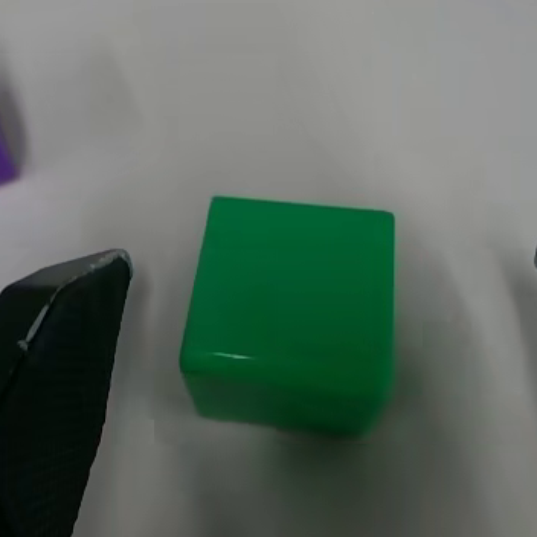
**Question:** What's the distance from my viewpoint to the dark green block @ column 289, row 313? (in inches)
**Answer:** ~3.2 inches

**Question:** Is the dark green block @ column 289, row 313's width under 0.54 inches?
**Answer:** no

